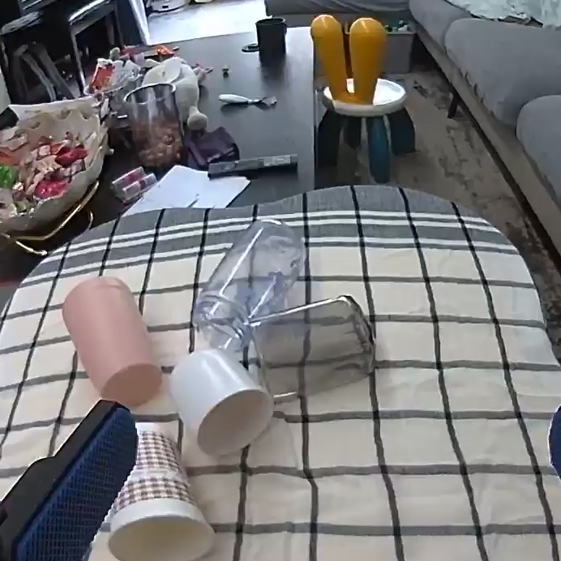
[request] Which side edge of the image does the pink cup at (103, 320) manage to be nearer to than the white paper cup at (224, 408), left or right?
[reply] Left.
[request] Trimming a strip off just one side edge, which side, right or left, would you crop to cut out the white paper cup at (224, 408) but keep the pink cup at (103, 320)?
[reply] Right.
